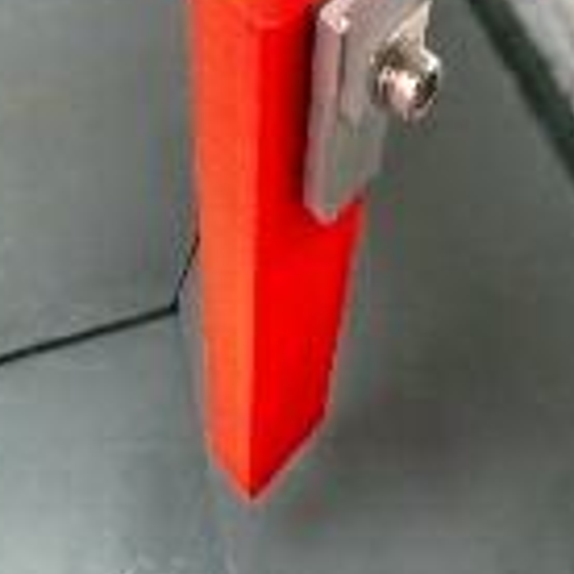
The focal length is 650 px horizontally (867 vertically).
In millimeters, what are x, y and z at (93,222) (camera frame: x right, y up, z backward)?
(-108, 27, -359)

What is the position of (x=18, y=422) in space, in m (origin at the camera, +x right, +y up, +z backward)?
(-0.147, -0.055, -0.350)

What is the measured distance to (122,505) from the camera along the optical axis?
335mm

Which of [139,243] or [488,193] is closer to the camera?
[488,193]

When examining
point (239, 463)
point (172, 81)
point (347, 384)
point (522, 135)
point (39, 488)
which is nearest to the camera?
point (239, 463)

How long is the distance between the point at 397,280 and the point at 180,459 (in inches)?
5.51

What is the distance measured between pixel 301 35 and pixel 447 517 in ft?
0.580

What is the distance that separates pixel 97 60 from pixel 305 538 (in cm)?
21.4

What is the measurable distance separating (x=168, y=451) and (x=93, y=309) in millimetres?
76

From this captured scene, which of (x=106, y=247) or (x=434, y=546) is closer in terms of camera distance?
(x=434, y=546)

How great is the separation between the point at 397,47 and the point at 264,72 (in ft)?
0.088

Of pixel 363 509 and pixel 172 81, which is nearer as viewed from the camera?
pixel 363 509

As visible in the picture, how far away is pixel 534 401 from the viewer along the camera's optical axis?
0.247 metres

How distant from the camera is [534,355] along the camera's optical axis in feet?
0.821

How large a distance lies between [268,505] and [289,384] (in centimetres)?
12.0

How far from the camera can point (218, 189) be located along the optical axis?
0.508 feet

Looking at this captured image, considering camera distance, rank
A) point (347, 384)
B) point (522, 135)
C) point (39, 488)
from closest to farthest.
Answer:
point (522, 135) < point (347, 384) < point (39, 488)

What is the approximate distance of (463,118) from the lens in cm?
28.9

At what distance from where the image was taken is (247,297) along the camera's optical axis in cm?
16.7

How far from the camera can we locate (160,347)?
0.378m

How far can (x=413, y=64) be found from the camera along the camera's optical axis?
0.382ft

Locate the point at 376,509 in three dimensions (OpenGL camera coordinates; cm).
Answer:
(3.7, -7.0, -27.5)

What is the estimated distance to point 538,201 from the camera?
0.263 metres
